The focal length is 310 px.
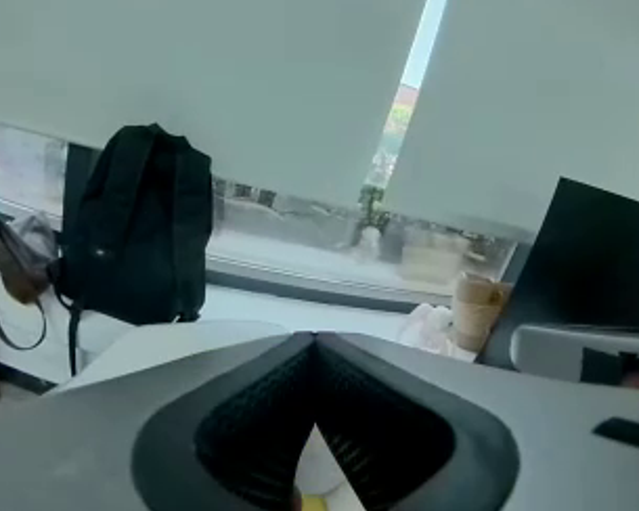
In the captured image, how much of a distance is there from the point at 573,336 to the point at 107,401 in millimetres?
168

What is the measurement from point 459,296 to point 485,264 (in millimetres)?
509

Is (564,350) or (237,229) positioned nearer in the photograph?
(564,350)

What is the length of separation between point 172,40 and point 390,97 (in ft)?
1.876

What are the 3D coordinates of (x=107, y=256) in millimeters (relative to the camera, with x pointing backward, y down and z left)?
(-643, 21, 474)

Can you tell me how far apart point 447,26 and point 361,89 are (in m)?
0.311

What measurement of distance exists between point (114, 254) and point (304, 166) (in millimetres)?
511

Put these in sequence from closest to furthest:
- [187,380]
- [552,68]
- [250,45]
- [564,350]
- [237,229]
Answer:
1. [187,380]
2. [564,350]
3. [250,45]
4. [552,68]
5. [237,229]

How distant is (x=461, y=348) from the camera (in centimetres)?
104.1

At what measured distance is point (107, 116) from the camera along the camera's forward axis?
2.082 ft

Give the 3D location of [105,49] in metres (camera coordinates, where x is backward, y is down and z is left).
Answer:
(-0.555, -0.468, 0.517)

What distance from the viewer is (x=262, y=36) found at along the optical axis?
62.2cm

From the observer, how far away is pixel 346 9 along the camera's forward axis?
623mm

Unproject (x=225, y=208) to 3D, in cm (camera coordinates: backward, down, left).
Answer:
(-121.2, -17.9, 37.3)

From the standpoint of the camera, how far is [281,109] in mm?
717

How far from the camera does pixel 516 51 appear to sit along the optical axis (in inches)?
29.11

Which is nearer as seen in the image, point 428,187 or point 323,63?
point 323,63

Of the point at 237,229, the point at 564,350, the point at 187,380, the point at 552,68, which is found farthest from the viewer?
the point at 237,229

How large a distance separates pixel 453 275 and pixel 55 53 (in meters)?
1.717

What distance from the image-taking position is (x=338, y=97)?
2.385ft

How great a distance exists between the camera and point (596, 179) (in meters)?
1.030

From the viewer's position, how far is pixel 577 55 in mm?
776

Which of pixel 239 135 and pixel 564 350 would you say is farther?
pixel 239 135
